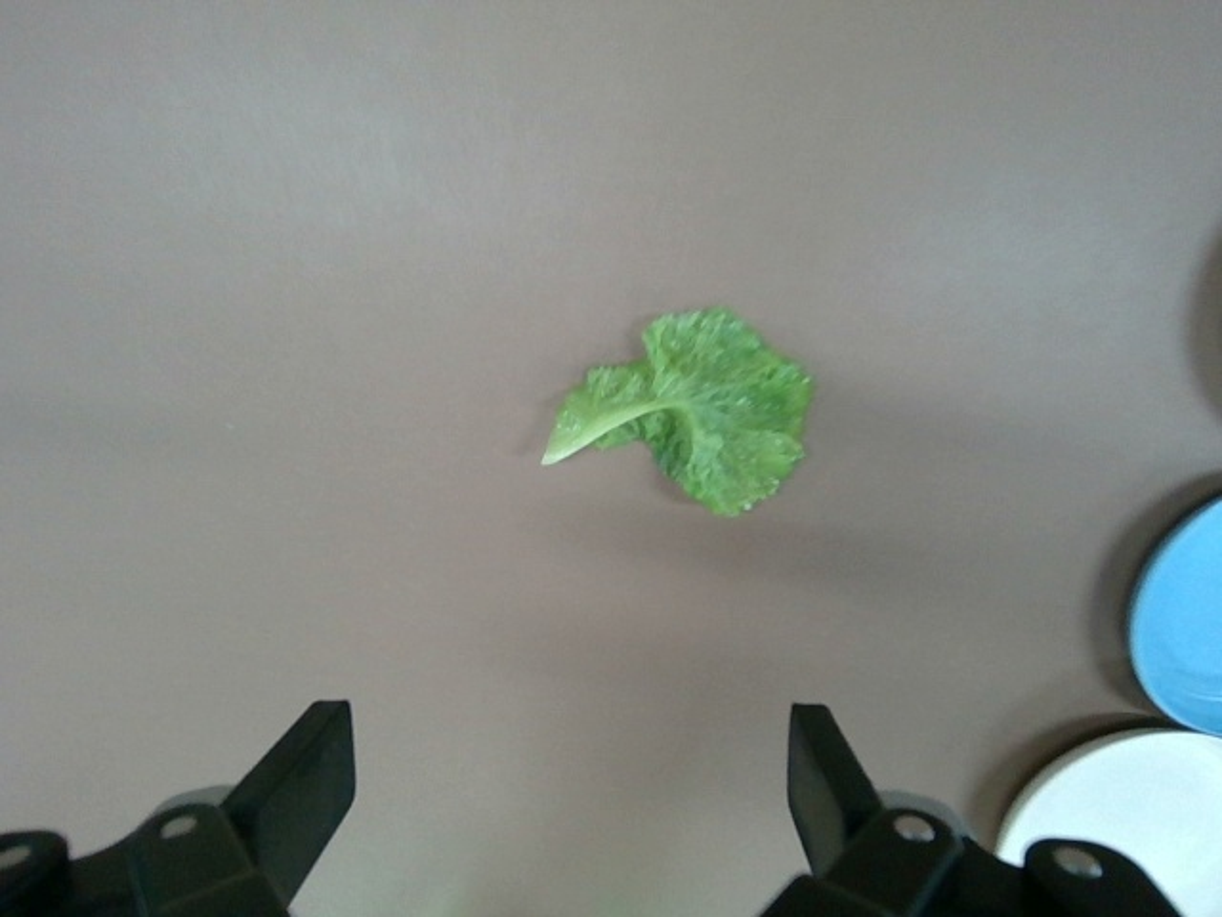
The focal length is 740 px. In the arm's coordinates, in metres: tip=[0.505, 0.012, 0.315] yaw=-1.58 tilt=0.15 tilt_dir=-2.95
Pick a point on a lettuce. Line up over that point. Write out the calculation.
Lettuce: at (692, 411)
Where the gripper would land: (585, 447)
Gap right in the picture ≈ 0.068 m
Gap up in the picture ≈ 0.024 m
Picture right, in the arm's axes = (cos(yaw), sin(yaw)) = (cos(-1.58), sin(-1.58)) = (-0.009, -1.000)
Picture up, in the arm's axes = (-sin(yaw), cos(yaw)) = (1.000, -0.009)
Move = gap right × picture right + gap up × picture up = 0.068 × (-0.009, -1.000) + 0.024 × (1.000, -0.009) = (0.023, -0.068) m
New position = tip + move = (0.505, 0.012) + (0.023, -0.068) = (0.528, -0.056) m
Length of the move = √(0.023² + (-0.068)²) = 0.072 m
Lined up before the move (within 0.02 m)? 0.072 ≥ 0.02, so no
